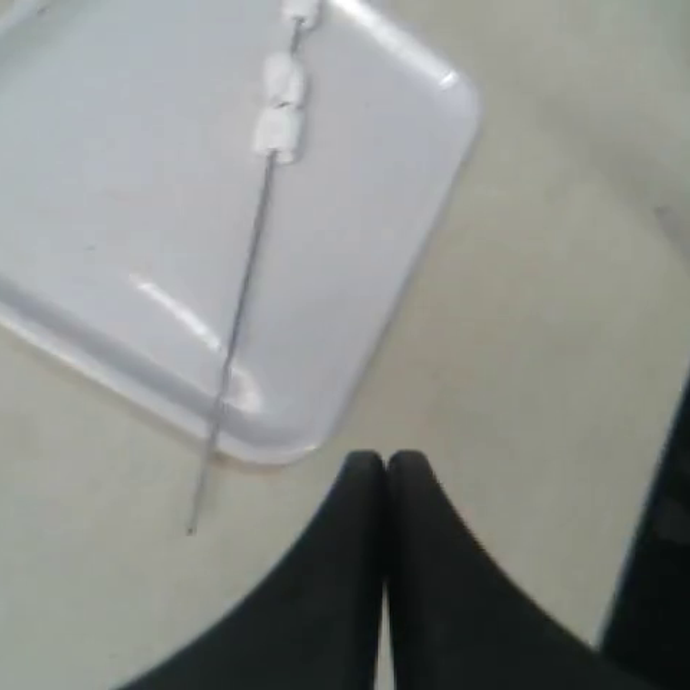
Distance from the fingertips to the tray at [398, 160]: 30 centimeters.
